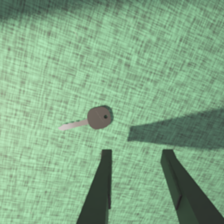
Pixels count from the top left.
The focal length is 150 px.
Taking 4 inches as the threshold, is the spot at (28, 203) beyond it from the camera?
yes
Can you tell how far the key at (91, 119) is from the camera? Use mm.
149 millimetres
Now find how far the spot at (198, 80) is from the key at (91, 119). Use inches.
4.6 inches
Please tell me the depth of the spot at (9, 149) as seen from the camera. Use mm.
148 millimetres
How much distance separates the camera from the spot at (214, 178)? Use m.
0.201 metres
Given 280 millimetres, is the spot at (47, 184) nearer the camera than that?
yes
